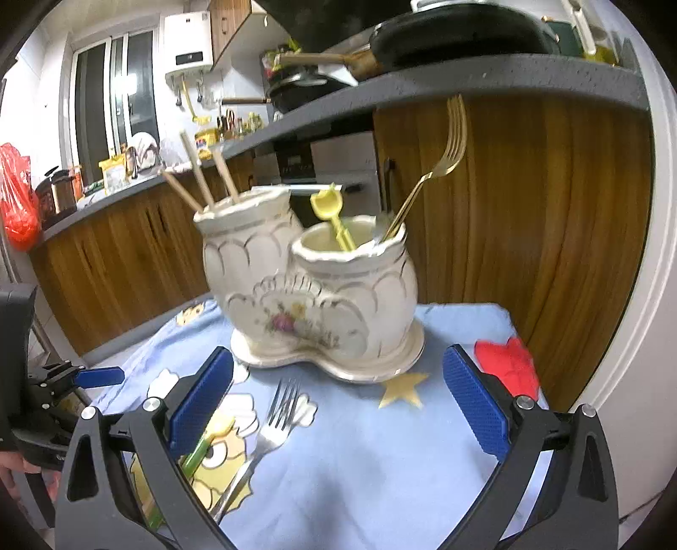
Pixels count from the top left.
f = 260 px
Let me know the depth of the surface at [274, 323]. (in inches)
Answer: It's about 7.7 inches away.
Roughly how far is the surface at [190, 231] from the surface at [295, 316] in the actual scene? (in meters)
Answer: 1.259 meters
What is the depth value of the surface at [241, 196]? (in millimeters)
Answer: Close to 227 millimeters.
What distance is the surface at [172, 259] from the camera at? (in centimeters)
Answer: Approximately 115.8 centimeters.
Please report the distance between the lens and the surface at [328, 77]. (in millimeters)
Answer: The camera is 784 millimeters from the surface at [328, 77].
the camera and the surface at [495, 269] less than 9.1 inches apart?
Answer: Nope
